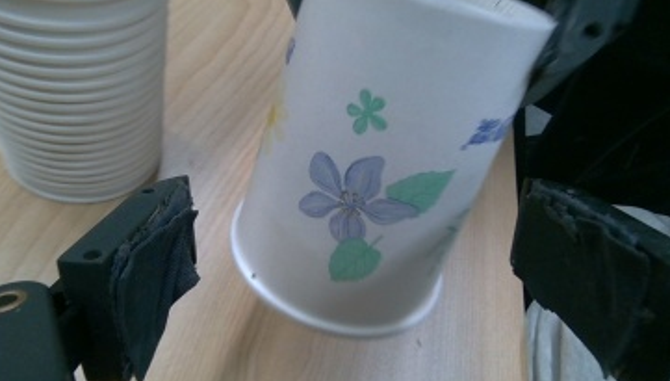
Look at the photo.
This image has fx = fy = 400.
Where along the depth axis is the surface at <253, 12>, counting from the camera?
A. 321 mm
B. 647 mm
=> A
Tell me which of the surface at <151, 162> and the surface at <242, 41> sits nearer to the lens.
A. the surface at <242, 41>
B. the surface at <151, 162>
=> B
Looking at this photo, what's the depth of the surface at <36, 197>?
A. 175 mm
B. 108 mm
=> A
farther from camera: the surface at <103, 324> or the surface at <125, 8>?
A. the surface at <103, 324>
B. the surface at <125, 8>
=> B
